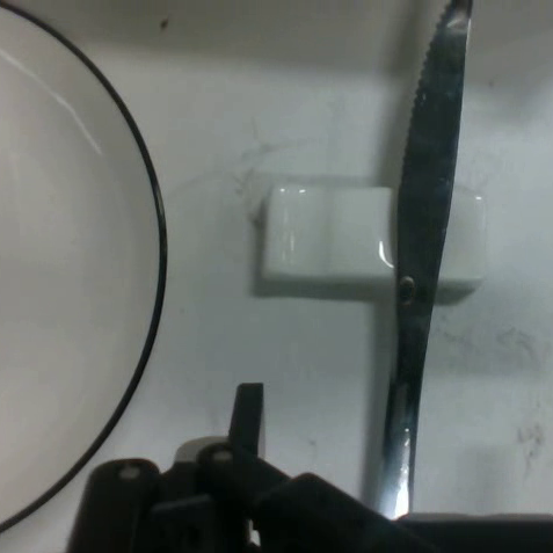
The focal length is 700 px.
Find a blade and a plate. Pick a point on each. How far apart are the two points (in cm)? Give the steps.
Blade: at (426, 191), depth ~ 23.3 cm
Plate: at (46, 232), depth ~ 24.2 cm
Gap in the image plane ~ 12.9 cm
Depth gap = 24.2 - 23.3 = 0.9 cm
Straight-line distance = sqrt(gap in the image plane**2 + depth gap**2) = sqrt(12.9**2 + 0.9**2) = 12.9 cm
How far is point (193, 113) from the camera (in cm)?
25.6
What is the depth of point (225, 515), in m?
0.121
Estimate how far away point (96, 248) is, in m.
0.241
